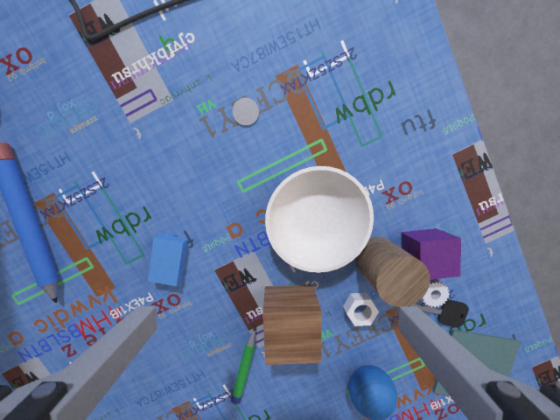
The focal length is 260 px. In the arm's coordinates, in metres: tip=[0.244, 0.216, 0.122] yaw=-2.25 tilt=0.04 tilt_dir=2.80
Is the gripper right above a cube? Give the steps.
Cube: at (291, 325)
Going straight down, the gripper lands at: (276, 244)
Offset right in the image ≈ 0.012 m
Offset up in the image ≈ -0.060 m
Image right, in the arm's axes = (cos(yaw), sin(yaw)) = (cos(-2.25), sin(-2.25)) = (-0.628, -0.778)
Image up, in the arm's axes = (-sin(yaw), cos(yaw)) = (0.778, -0.628)
Move = offset right × image right + offset up × image up = 0.012 × (-0.628, -0.778) + (-0.060) × (0.778, -0.628) = (-0.054, 0.028) m
Goal = tip + move = (0.244, 0.216) + (-0.054, 0.028) = (0.190, 0.244) m
Length of the move = √((-0.054)² + 0.028²) = 0.061 m
Lined up (within 0.02 m)? 0.061 ≥ 0.02, so no
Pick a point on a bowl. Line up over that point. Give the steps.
Bowl: at (319, 219)
Going straight down, the gripper lands at: (276, 244)
Offset right in the image ≈ 0.039 m
Offset up in the image ≈ 0.017 m
Image right, in the arm's axes = (cos(yaw), sin(yaw)) = (cos(-2.25), sin(-2.25)) = (-0.628, -0.778)
Image up, in the arm's axes = (-sin(yaw), cos(yaw)) = (0.778, -0.628)
Move = offset right × image right + offset up × image up = 0.039 × (-0.628, -0.778) + 0.017 × (0.778, -0.628) = (-0.011, -0.041) m
Goal = tip + move = (0.244, 0.216) + (-0.011, -0.041) = (0.233, 0.175) m
Length of the move = √((-0.011)² + (-0.041)²) = 0.042 m
Already lined up (within 0.02 m)? 0.042 ≥ 0.02, so no
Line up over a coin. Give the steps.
Coin: at (245, 111)
Going straight down, the gripper lands at: (276, 244)
Offset right in the image ≈ -0.027 m
Offset up in the image ≈ 0.108 m
Image right, in the arm's axes = (cos(yaw), sin(yaw)) = (cos(-2.25), sin(-2.25)) = (-0.628, -0.778)
Image up, in the arm's axes = (-sin(yaw), cos(yaw)) = (0.778, -0.628)
Move = offset right × image right + offset up × image up = -0.027 × (-0.628, -0.778) + 0.108 × (0.778, -0.628) = (0.101, -0.047) m
Goal = tip + move = (0.244, 0.216) + (0.101, -0.047) = (0.345, 0.169) m
Length of the move = √(0.101² + (-0.047)²) = 0.111 m
Already lined up (within 0.02 m)? 0.111 ≥ 0.02, so no
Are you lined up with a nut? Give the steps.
Nut: at (365, 314)
Going straight down, the gripper lands at: (276, 244)
Offset right in the image ≈ 0.084 m
Offset up in the image ≈ -0.076 m
Image right, in the arm's axes = (cos(yaw), sin(yaw)) = (cos(-2.25), sin(-2.25)) = (-0.628, -0.778)
Image up, in the arm's axes = (-sin(yaw), cos(yaw)) = (0.778, -0.628)
Move = offset right × image right + offset up × image up = 0.084 × (-0.628, -0.778) + (-0.076) × (0.778, -0.628) = (-0.112, -0.018) m
Goal = tip + move = (0.244, 0.216) + (-0.112, -0.018) = (0.132, 0.198) m
Length of the move = √((-0.112)² + (-0.018)²) = 0.113 m
Lined up (within 0.02 m)? 0.113 ≥ 0.02, so no
